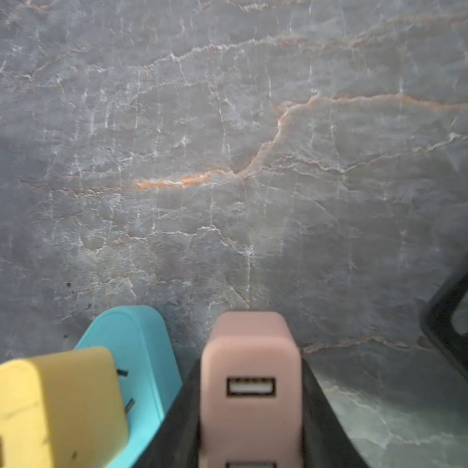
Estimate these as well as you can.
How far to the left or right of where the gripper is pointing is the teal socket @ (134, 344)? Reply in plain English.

To be in line with the teal socket @ (134, 344), the fingertips should slide 5.0 centimetres left.

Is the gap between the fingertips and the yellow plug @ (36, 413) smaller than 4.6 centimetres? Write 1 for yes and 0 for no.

0

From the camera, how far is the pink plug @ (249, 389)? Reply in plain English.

The pink plug @ (249, 389) is at a depth of 6.8 centimetres.

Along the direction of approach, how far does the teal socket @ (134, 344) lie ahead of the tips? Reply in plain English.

In the gripper's forward direction, the gap from the tips to the teal socket @ (134, 344) measures 2.0 centimetres.

